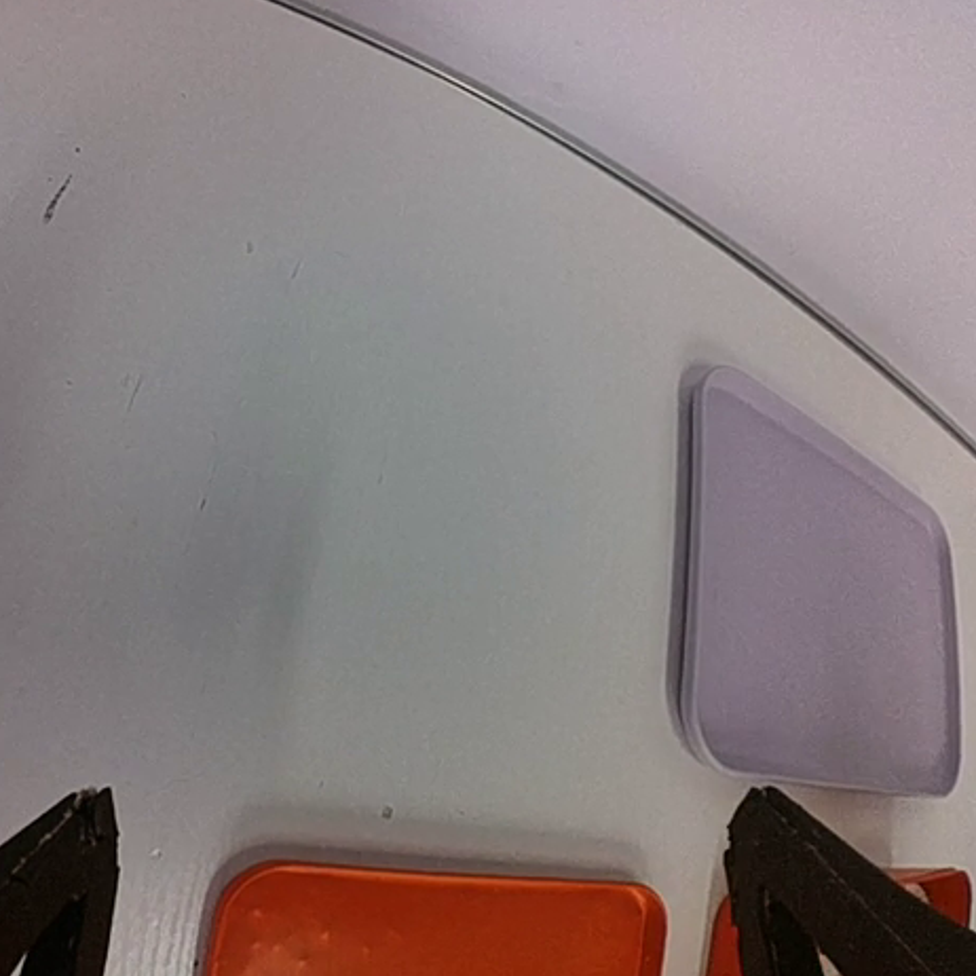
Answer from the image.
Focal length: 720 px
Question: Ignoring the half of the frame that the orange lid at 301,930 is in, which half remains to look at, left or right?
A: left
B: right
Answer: B

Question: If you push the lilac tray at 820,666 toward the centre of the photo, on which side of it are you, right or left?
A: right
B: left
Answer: A

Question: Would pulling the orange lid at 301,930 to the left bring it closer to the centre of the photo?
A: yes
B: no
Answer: B

